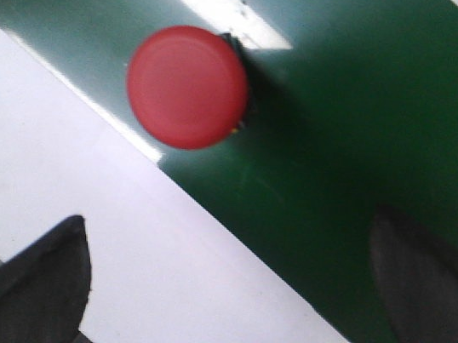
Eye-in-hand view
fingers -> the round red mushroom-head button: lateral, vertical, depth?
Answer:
16 mm to the left, 38 mm up, 35 mm forward
